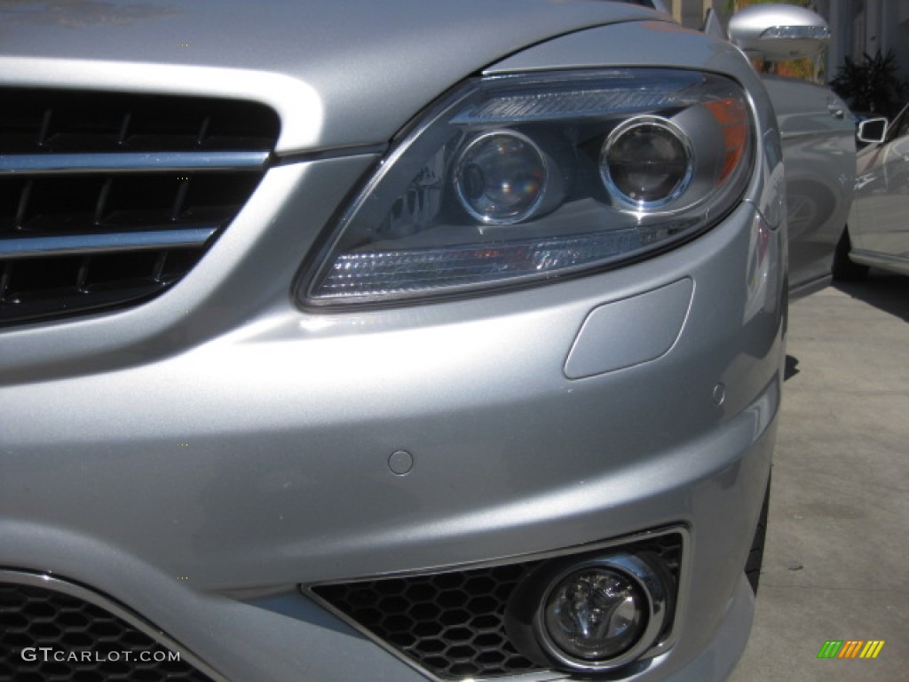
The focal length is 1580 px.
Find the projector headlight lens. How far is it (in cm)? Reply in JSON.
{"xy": [500, 178], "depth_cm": 139.3}
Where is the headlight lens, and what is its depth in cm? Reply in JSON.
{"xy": [538, 182], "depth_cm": 139.9}
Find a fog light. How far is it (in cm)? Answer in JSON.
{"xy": [601, 613], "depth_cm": 138.2}
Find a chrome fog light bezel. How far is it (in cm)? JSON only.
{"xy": [649, 612], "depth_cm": 137.8}
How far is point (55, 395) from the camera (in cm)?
129.2
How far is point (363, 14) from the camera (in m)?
1.416
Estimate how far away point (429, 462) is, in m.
1.288
